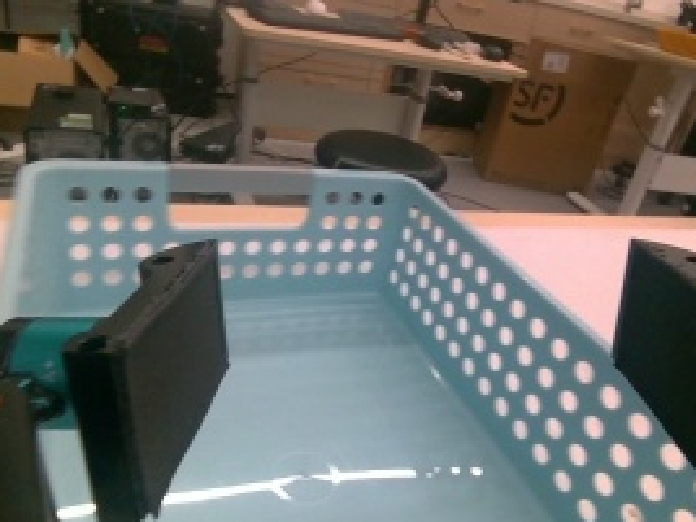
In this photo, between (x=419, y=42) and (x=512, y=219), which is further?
(x=419, y=42)

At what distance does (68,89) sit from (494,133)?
1797 millimetres

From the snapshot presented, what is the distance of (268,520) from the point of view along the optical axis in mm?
221

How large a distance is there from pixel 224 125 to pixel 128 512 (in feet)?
8.265

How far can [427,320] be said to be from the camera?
33.1cm

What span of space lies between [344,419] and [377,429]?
0.057ft

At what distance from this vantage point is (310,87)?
6.167 ft

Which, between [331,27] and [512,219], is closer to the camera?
[512,219]

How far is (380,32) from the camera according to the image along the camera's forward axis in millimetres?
1553

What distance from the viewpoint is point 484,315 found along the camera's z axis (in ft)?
0.929

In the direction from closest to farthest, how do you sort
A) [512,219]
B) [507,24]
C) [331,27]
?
[512,219], [331,27], [507,24]

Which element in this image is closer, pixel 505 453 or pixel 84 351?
pixel 84 351

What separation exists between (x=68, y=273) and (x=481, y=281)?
0.212 metres

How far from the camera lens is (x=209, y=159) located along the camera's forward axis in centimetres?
221.1

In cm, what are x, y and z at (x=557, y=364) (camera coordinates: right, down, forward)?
(9.1, 4.5, 23.9)

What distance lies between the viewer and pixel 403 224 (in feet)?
1.157

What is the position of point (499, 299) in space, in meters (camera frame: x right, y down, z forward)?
(0.074, 0.019, 0.272)

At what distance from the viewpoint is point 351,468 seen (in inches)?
9.83

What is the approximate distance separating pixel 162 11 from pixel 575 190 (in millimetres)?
2072

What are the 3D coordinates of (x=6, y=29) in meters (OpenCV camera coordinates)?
(-1.480, -1.004, 2.511)

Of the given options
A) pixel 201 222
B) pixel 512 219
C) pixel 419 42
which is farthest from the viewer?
pixel 419 42

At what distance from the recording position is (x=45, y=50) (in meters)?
2.089

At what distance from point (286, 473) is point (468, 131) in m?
2.773
